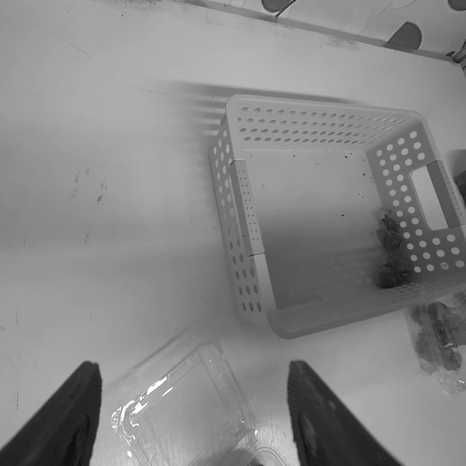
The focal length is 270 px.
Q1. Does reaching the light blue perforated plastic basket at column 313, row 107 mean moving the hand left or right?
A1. right

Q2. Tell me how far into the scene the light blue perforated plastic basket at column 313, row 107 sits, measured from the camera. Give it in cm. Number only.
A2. 30

